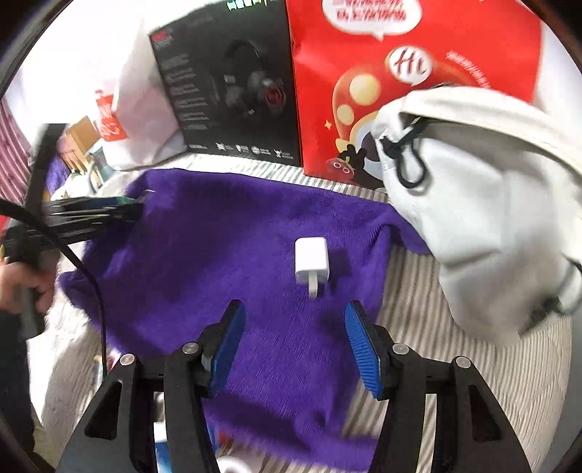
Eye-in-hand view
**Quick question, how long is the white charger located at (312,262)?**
50 millimeters

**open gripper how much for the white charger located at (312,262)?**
26 millimeters

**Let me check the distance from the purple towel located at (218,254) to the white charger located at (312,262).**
99 millimeters

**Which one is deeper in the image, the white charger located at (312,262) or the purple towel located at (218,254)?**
the purple towel

